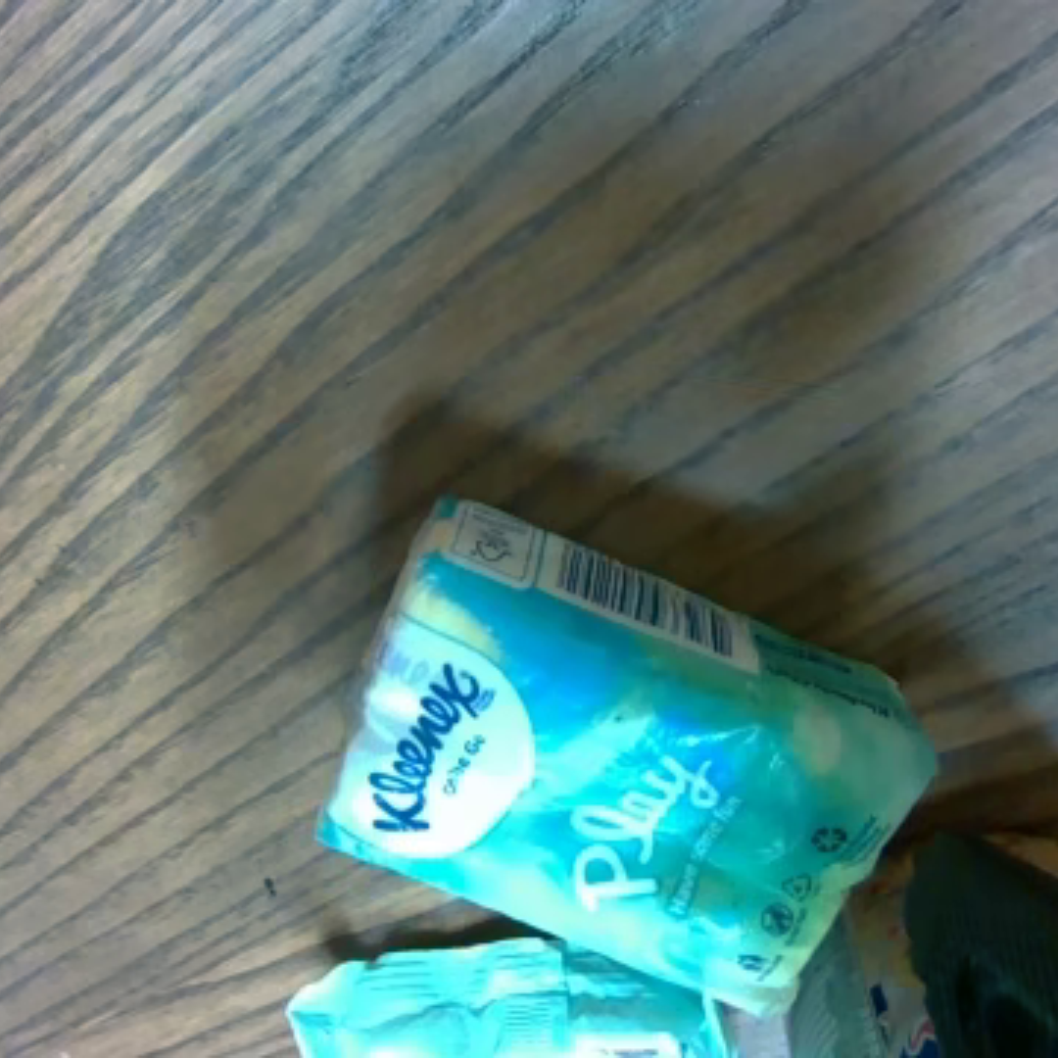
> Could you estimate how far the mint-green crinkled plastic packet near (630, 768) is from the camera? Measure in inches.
About 5.0 inches.
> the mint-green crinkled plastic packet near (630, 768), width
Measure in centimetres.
Maybe 7.3 centimetres.
